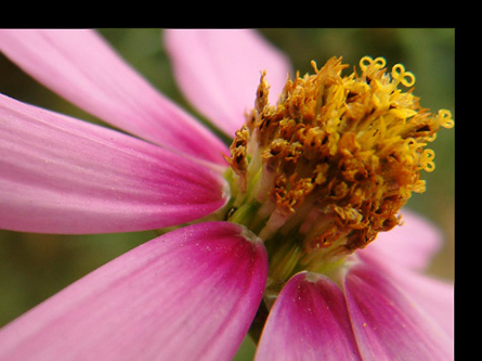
Guess how far the flower disc florets near 330,164 is from the lens. Reply in plain English.
Its depth is about 2.2 in.
Compute the depth of the pink flower near 150,299 in camera coordinates. Reply in plain English.
Estimated at 2.0 in.
To pick up the flower disc florets near 330,164, how wide is it across? Reply in plain English.
Somewhere near 0.4 in.
